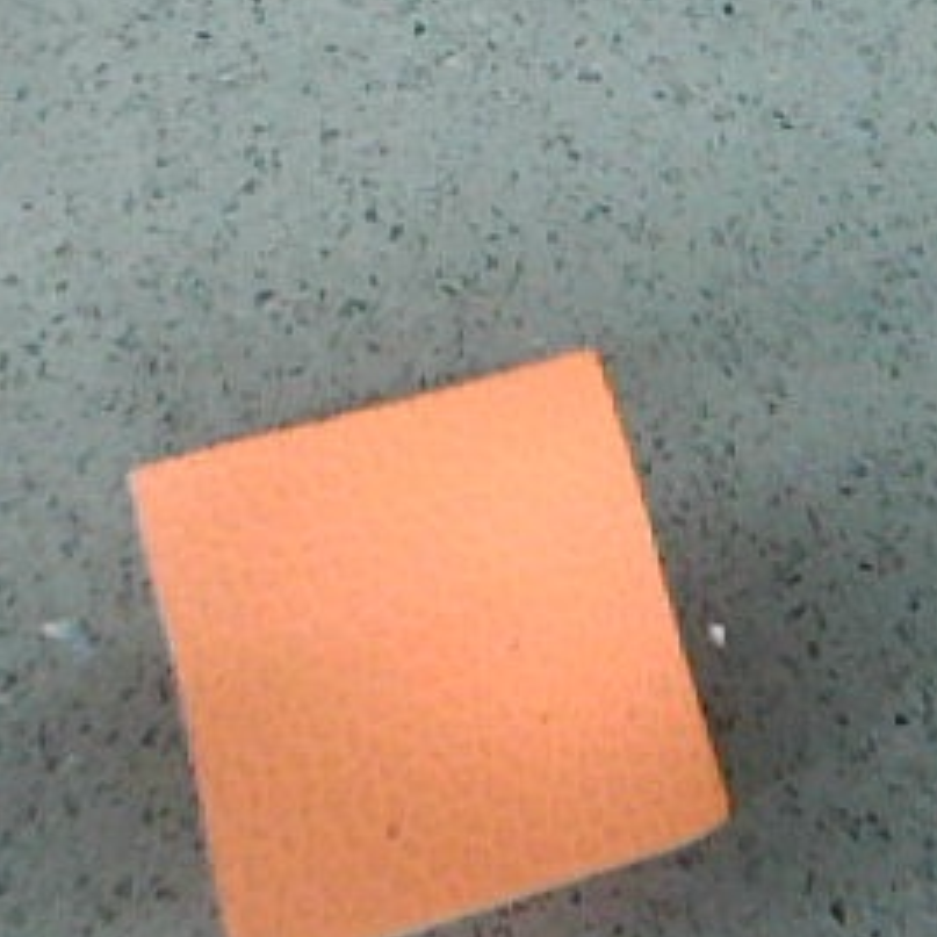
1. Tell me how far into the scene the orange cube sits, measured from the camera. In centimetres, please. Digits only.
19.7
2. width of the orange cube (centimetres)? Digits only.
5.7
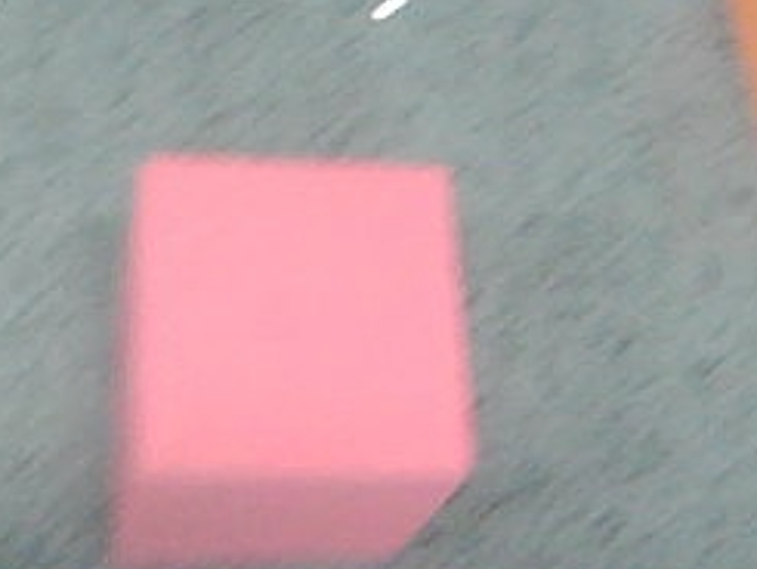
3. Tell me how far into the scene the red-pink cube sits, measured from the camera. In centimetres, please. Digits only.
27.0
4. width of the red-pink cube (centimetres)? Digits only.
6.2
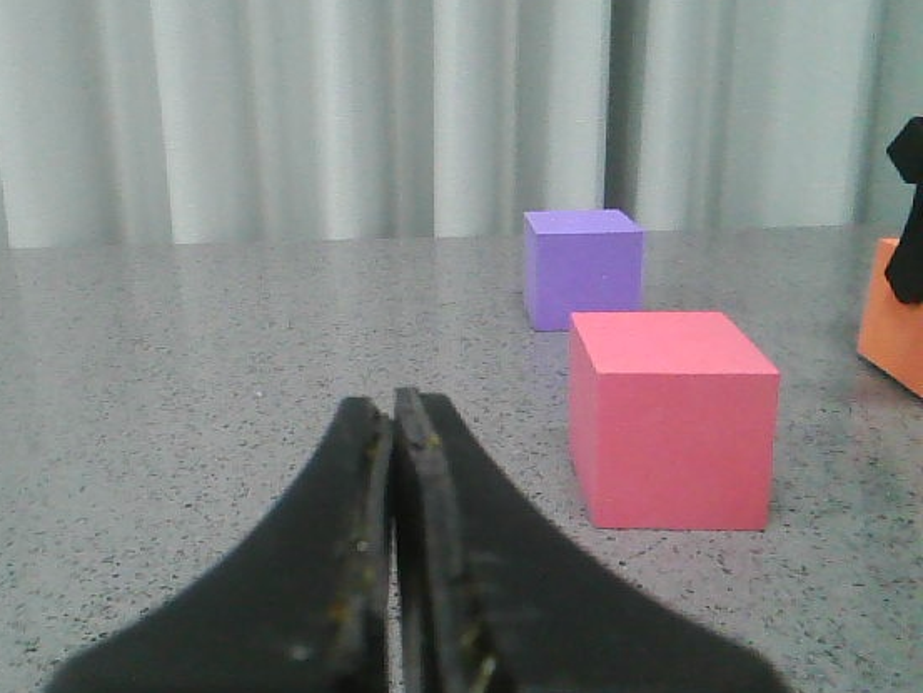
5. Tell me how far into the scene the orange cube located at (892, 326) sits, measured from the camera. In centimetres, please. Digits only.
40.2
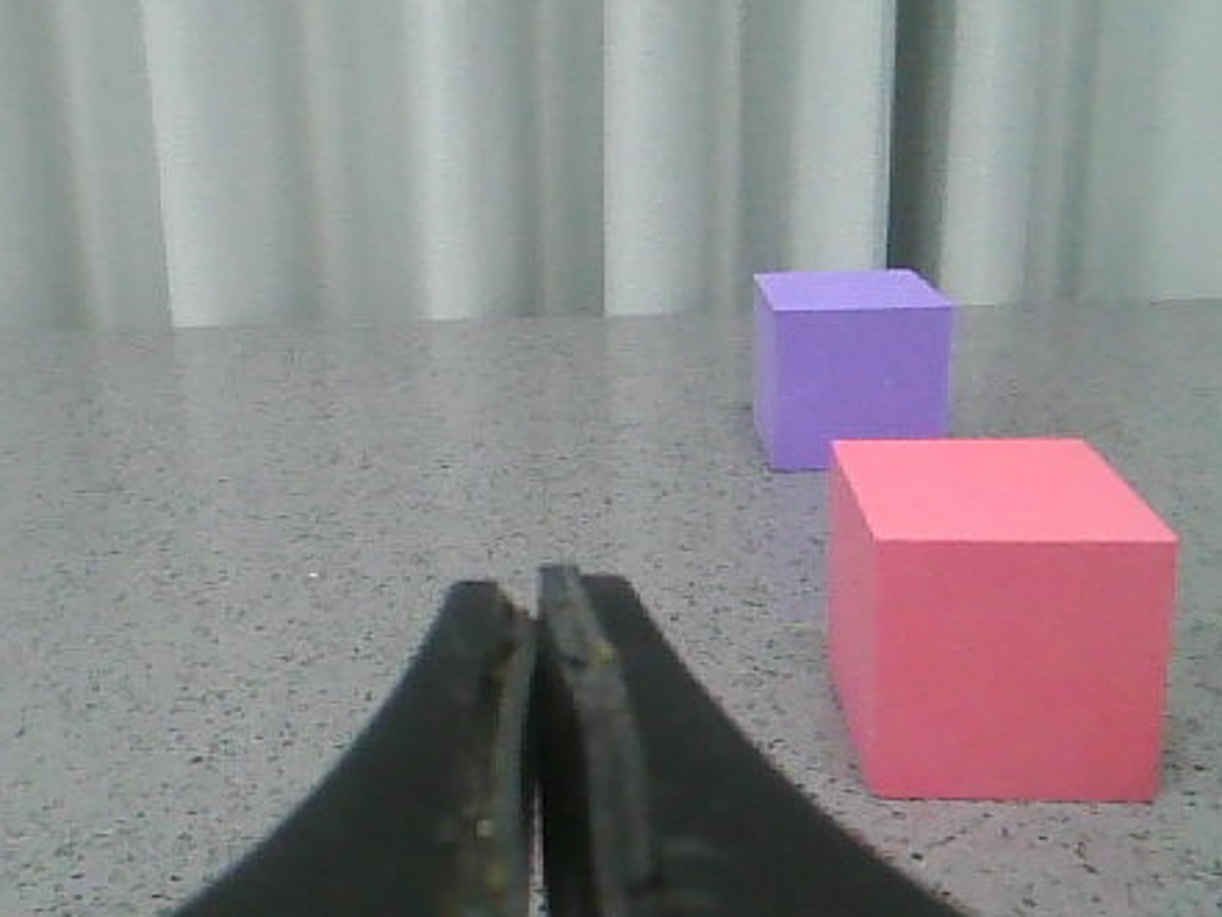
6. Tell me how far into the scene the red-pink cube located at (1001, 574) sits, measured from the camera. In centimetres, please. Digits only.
27.7
